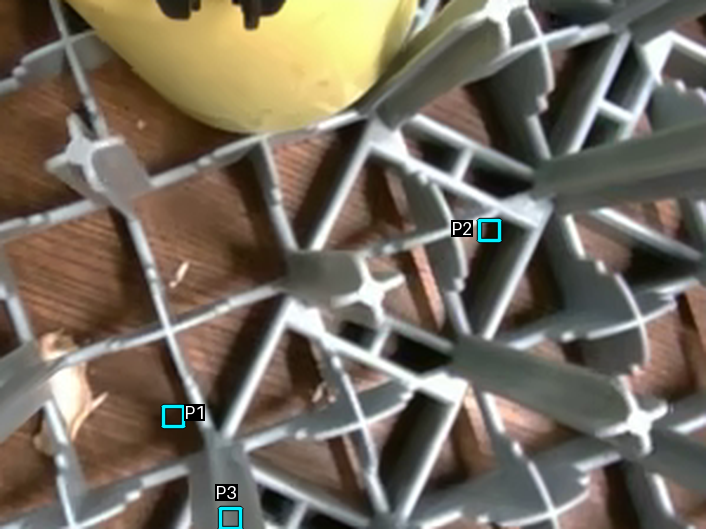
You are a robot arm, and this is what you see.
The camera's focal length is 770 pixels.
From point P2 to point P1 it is 101 millimetres.
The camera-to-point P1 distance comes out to 206 millimetres.
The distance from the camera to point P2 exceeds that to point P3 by 81 millimetres.
